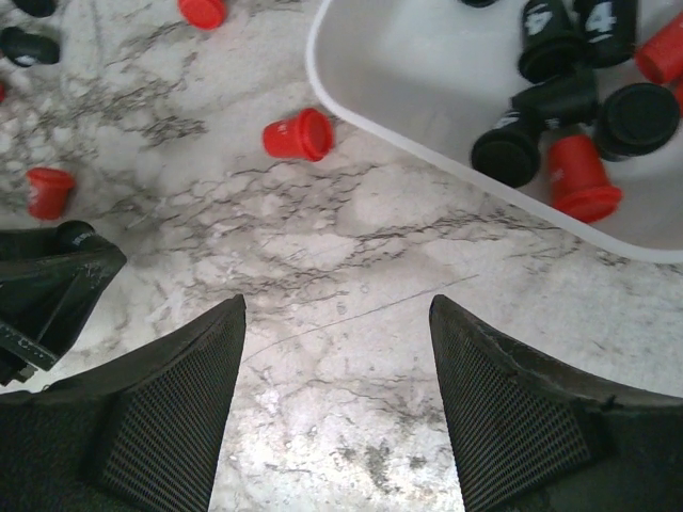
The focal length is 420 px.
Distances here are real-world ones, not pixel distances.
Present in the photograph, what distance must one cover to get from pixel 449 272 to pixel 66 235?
26.4 centimetres

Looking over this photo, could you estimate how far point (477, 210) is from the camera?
0.885 ft

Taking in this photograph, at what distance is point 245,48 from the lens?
0.339 metres

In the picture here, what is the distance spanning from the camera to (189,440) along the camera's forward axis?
0.306 feet

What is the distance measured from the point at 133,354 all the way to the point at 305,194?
231mm

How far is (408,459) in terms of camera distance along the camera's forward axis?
0.898 feet

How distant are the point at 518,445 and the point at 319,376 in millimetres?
234

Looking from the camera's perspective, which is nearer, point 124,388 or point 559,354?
point 124,388

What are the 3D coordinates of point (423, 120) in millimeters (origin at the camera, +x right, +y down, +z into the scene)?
(54, -93, 282)

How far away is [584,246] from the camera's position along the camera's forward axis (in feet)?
0.813

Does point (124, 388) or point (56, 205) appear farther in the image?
point (56, 205)

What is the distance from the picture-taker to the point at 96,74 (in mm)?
394

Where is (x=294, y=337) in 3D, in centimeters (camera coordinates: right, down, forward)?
(-3.6, 5.8, 30.7)

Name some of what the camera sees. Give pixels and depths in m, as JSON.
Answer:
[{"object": "white basket", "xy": [395, 75], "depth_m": 0.290}]

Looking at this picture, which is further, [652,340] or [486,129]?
[486,129]

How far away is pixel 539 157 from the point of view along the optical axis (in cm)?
22.0

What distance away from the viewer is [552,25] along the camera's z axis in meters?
0.232

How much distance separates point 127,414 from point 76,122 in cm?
42.8
